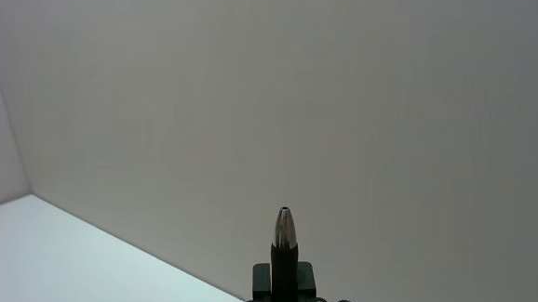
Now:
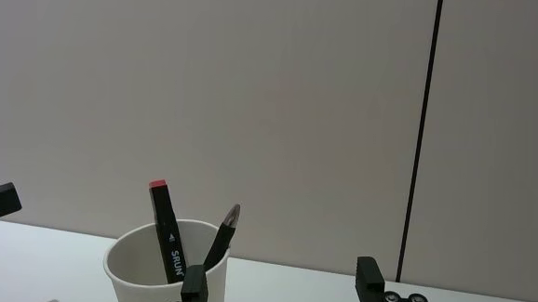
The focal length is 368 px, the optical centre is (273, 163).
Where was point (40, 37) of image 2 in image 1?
[194, 97]
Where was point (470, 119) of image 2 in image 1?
out of view
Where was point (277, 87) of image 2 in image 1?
[465, 193]
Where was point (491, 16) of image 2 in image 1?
out of view
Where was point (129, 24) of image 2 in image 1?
[282, 93]
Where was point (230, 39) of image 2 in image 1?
[405, 124]
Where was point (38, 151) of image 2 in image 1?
[186, 201]
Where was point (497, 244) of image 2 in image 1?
out of view
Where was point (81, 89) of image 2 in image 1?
[228, 152]
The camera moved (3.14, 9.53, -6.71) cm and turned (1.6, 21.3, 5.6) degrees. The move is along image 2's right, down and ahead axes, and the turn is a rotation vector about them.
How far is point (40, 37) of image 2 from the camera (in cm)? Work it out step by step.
Match in image 1: (194, 97)
Lens distortion: small
Without the rotation = (194, 97) rotated by (-1.6, -21.3, -5.6) degrees = (24, 114)
Parallax in y = 114 − 37 = 77 px
Pixels from centre = 114 − 163 = -49 px
Depth = (focal length × move down − pixels from centre × move ahead) ÷ parallax = (368 × 9.53 − (-49) × (-6.71)) ÷ 77 = (3507.04 − 328.79) ÷ 77 = 3178.25 ÷ 77 = 41.3 cm
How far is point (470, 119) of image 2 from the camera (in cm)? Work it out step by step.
Match in image 1: out of view, so can't triangulate
Depth ≈ 32.3 cm
